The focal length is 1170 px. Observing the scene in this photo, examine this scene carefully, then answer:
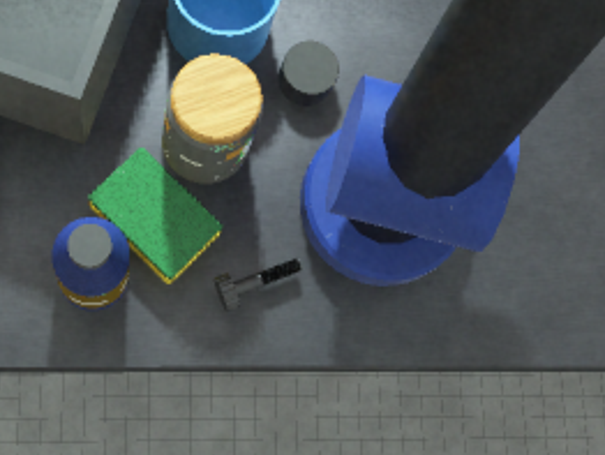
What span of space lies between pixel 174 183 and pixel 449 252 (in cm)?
22.4

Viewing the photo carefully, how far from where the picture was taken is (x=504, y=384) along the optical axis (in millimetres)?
1829

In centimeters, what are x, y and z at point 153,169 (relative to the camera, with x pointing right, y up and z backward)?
(-11.7, 4.5, -92.0)

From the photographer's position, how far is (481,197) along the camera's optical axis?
80.2 cm

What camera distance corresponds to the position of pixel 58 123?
91.1 cm

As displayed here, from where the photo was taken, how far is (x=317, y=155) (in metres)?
0.942

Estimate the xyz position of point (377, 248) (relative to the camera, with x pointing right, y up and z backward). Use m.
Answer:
(0.058, -0.016, -0.932)

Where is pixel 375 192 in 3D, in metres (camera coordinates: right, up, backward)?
(0.049, 0.024, -0.803)

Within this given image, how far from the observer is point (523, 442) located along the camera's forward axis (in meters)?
1.815

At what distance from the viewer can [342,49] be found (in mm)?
1000

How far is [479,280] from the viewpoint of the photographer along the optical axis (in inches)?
38.41

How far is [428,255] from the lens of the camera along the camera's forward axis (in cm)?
93.7

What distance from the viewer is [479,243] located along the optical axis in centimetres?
82.8
